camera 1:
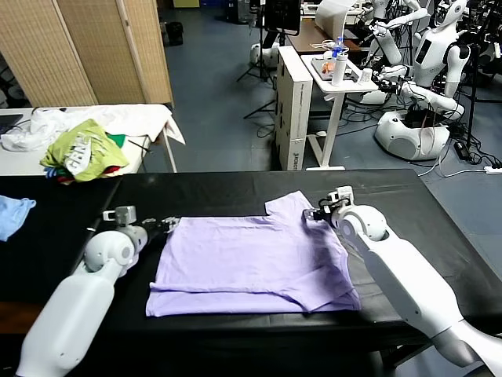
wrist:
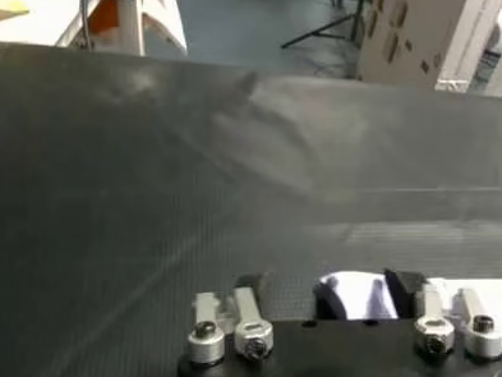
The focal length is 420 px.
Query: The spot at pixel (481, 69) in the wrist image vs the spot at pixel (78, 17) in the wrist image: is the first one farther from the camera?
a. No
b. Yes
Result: b
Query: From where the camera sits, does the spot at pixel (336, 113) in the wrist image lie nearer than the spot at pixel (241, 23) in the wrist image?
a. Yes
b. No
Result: a
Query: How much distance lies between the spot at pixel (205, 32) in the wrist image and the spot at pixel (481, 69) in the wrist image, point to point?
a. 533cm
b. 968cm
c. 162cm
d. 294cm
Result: c
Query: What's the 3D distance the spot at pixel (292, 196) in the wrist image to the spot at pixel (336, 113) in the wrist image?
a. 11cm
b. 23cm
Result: a
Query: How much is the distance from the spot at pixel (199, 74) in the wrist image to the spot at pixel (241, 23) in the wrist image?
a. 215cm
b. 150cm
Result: a
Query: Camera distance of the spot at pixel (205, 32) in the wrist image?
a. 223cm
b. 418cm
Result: a
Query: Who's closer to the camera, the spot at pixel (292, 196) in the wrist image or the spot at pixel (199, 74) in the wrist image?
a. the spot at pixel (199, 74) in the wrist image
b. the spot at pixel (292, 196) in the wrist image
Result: b
